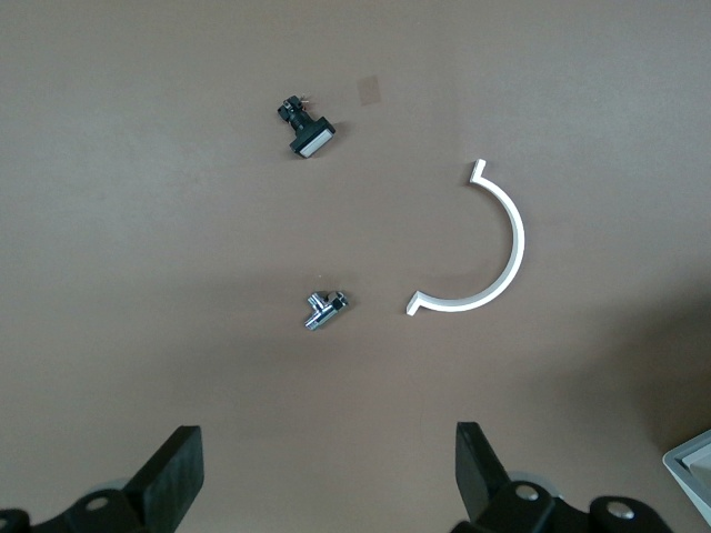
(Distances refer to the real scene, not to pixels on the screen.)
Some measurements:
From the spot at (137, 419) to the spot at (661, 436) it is 68.1 centimeters.
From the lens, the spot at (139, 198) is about 53.6 centimeters away.
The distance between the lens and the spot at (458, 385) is 53.6 centimeters.
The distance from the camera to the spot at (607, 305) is 50.0 centimeters.
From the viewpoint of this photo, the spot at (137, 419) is 59.2 centimeters away.
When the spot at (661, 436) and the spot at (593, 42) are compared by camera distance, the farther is the spot at (661, 436).
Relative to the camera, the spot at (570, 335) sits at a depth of 51.1 centimeters.
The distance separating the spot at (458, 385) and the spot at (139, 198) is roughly 46.2 centimeters.
